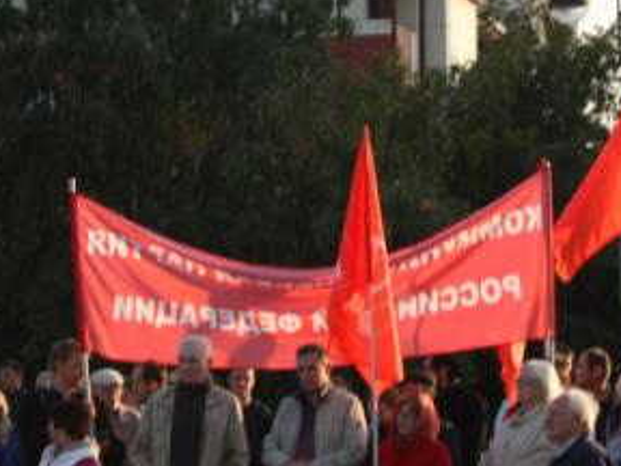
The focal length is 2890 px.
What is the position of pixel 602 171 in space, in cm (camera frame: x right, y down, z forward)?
(190, -40, 1879)

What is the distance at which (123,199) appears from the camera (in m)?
56.4

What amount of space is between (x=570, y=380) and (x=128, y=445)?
290 cm

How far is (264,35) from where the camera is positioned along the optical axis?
56021mm

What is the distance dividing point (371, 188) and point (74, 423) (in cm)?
248

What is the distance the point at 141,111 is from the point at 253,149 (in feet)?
7.49

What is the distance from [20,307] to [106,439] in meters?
40.8

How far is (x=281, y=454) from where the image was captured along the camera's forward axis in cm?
1784

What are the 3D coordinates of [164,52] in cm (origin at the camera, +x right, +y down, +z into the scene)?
(-277, -343, 5512)

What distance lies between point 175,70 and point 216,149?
83.7 inches

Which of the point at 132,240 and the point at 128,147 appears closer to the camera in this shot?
the point at 132,240

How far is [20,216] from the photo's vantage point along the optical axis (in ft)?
187

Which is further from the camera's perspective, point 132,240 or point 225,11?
point 225,11

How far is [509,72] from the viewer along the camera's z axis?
6865 cm

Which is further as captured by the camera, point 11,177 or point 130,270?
point 11,177

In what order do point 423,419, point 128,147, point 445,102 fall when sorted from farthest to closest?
point 445,102 > point 128,147 > point 423,419

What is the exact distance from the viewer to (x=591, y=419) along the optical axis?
1373cm

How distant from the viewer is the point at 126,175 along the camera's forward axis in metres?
56.1

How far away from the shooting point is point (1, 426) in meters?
19.0

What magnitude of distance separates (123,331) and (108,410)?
3.15 feet

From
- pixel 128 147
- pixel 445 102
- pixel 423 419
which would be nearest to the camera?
pixel 423 419

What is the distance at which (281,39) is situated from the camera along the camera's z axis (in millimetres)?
56210

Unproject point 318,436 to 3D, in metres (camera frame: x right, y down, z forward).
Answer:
(0.05, 1.25, 17.75)
